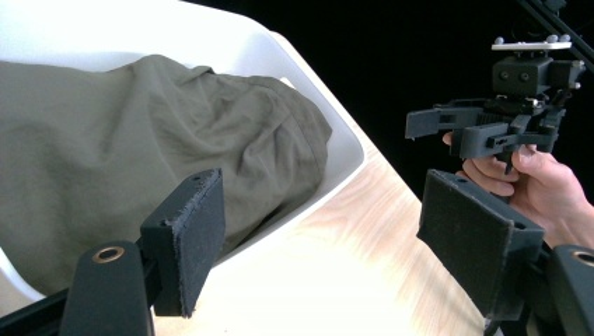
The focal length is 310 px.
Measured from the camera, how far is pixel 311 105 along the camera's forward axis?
0.969 ft

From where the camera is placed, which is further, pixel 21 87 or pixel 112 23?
pixel 112 23

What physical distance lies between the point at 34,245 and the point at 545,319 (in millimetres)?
166

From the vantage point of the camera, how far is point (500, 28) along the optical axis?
1.01 meters

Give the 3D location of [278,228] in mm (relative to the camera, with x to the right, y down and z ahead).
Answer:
(-11, 35, 177)

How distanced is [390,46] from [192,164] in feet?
3.85

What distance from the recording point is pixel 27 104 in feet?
0.42

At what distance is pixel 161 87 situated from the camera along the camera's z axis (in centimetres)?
20.2

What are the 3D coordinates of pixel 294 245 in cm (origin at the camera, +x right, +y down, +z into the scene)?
(-0.2, 7.7, 30.3)

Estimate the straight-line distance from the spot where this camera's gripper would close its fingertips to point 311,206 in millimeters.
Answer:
93

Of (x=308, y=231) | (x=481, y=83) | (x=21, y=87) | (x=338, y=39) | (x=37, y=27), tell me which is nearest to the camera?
(x=21, y=87)

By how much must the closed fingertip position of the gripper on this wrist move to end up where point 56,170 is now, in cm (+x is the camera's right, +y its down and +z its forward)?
(-10.7, -0.7, 0.9)

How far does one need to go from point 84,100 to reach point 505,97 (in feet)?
1.15

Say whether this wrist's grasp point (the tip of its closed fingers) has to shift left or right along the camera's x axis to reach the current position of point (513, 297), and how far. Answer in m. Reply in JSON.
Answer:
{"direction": "right", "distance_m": 0.041}

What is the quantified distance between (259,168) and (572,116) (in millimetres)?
1159

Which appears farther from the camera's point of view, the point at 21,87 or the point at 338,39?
the point at 338,39

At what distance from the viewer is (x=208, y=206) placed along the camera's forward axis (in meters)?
0.08

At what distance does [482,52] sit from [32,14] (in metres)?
1.22

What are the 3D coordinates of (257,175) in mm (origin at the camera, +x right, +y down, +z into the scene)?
(-32, 6, 246)

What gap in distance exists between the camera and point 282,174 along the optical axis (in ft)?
0.87

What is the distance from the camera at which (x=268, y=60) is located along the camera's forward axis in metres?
0.34

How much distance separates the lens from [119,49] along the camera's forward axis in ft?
0.81

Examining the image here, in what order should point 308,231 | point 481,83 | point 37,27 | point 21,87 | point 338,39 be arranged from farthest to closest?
point 338,39 > point 481,83 > point 308,231 > point 37,27 > point 21,87

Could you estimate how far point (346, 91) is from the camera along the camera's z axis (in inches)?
53.01

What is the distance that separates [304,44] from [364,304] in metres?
1.30

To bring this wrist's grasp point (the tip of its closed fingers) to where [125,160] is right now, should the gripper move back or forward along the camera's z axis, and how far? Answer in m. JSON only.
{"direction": "forward", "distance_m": 0.028}

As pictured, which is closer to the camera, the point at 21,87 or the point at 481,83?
the point at 21,87
